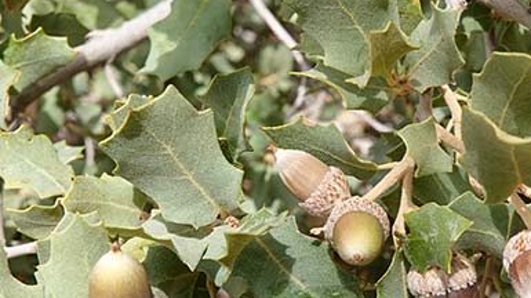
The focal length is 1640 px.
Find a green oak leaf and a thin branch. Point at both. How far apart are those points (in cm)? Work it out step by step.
Green oak leaf: pixel (175, 159), depth ≈ 33.9 cm
Thin branch: pixel (391, 178), depth ≈ 34.0 cm
Difference across the image ≈ 4.5 cm
Depth difference = 34.0 - 33.9 = 0.1 cm
Distance = √(difference across the image² + depth difference²) = √(4.5² + 0.1²) = 4.5 cm
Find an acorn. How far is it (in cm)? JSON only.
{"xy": [120, 295], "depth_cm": 31.9}
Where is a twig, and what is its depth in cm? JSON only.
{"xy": [404, 206], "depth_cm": 33.7}
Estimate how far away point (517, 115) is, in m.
0.322
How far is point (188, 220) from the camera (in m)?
0.344
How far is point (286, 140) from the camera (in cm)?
34.6
